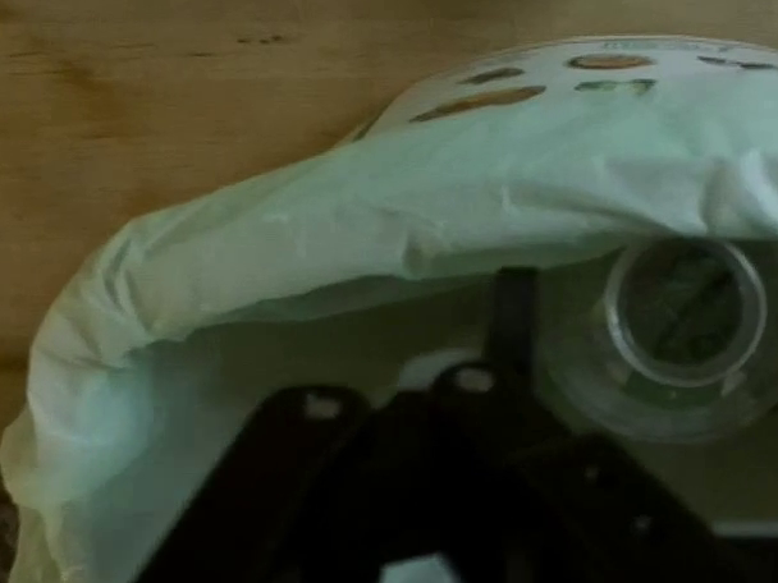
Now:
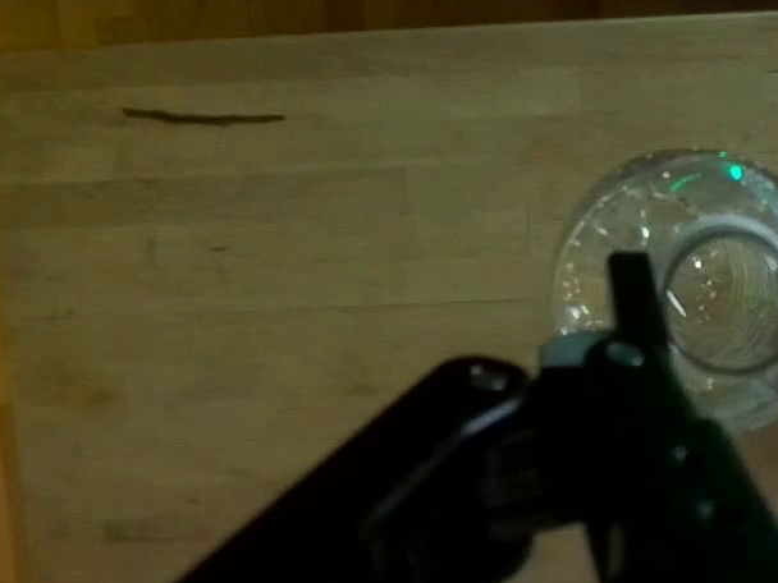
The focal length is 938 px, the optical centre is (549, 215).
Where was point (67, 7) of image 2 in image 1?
out of view
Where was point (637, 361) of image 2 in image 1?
on the gripper
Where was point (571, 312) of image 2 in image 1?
moved
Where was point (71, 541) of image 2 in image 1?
out of view
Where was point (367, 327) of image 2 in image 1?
out of view
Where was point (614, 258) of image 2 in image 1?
on the gripper
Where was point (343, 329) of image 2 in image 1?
out of view
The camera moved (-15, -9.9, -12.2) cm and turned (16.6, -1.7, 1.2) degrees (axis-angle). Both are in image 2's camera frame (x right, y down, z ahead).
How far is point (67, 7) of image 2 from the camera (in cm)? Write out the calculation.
Same point in image 1: out of view, so can't triangulate
Estimated depth ≈ 137.4 cm
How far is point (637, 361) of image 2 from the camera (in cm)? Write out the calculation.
Same point in image 1: it moves with the camera, so can't triangulate
Estimated depth ≈ 12.6 cm
